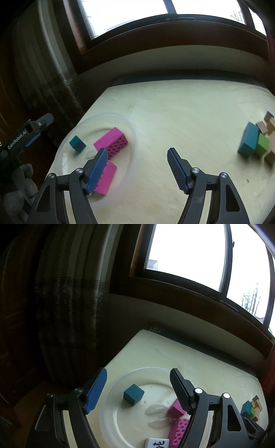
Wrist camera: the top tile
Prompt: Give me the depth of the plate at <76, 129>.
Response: 26.8 centimeters

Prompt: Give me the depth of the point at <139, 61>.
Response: 44.7 centimeters

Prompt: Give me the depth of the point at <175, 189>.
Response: 12.8 centimeters

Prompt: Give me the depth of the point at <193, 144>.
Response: 17.4 centimeters

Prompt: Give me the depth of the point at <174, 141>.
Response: 19.3 centimeters

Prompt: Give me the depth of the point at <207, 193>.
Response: 10.4 centimeters

